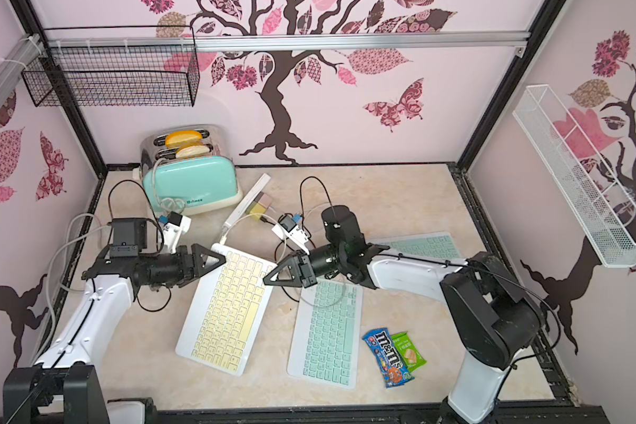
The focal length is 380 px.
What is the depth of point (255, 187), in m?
1.13
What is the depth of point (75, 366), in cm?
43.4
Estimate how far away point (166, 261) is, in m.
0.73
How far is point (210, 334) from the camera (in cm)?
79.5
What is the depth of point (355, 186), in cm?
119.2
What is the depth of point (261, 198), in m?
1.12
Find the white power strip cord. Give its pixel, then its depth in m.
(68, 245), 1.058 m
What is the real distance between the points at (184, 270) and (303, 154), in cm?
65.7
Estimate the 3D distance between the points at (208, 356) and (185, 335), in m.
0.07
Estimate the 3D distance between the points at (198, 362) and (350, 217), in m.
0.43
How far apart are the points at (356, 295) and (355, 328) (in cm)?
8.4
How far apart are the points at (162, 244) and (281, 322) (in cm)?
35.9
